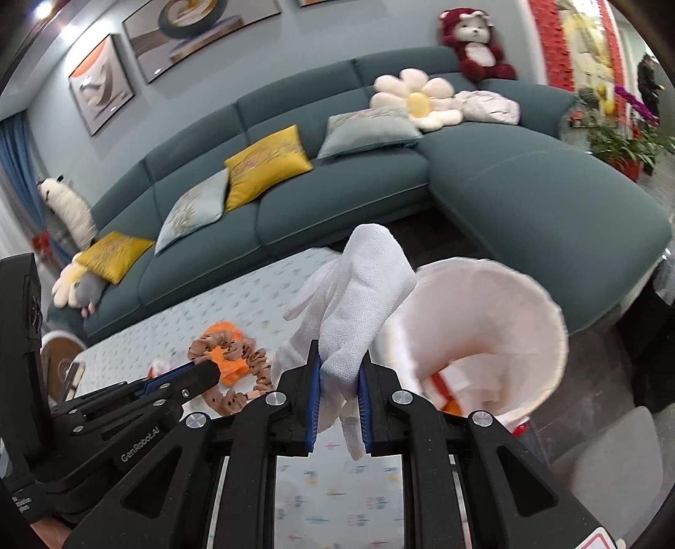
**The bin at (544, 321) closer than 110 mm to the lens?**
no

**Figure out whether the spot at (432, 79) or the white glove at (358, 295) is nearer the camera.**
the white glove at (358, 295)

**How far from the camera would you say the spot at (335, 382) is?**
97 mm

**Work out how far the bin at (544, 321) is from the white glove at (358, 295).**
329 mm

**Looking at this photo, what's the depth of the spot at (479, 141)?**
810 mm

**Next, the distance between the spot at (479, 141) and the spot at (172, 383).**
1127 mm

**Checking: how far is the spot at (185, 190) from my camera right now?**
1271 mm

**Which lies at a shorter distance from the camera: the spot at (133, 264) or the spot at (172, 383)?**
the spot at (172, 383)

